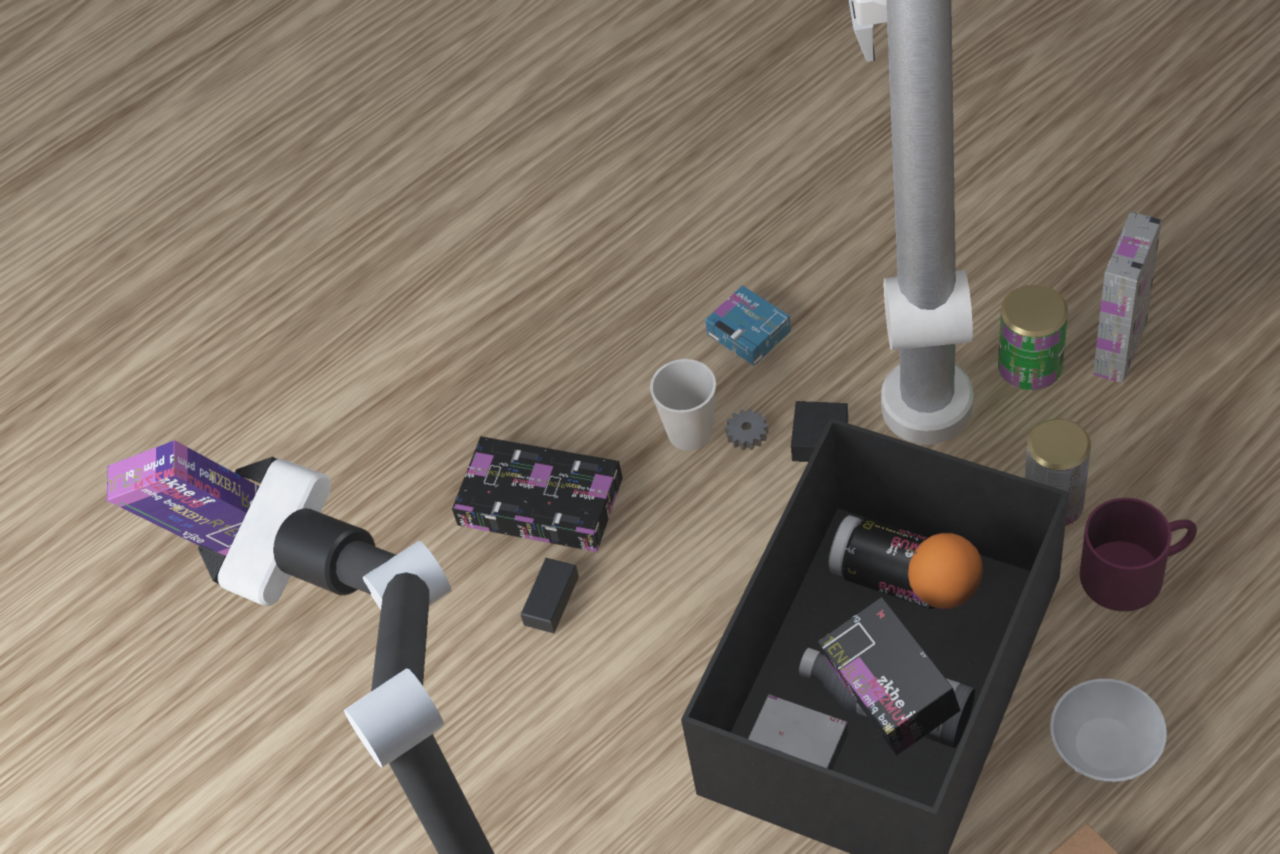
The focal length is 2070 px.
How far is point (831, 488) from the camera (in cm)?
225.0
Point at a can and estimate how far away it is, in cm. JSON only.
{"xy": [1032, 337], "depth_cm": 228.4}
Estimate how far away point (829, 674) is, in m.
2.132
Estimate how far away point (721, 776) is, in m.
2.059
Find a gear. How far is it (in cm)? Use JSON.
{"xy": [744, 423], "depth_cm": 237.4}
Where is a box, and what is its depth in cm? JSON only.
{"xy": [1126, 296], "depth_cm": 223.8}
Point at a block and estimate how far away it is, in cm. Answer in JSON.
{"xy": [549, 595], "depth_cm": 225.3}
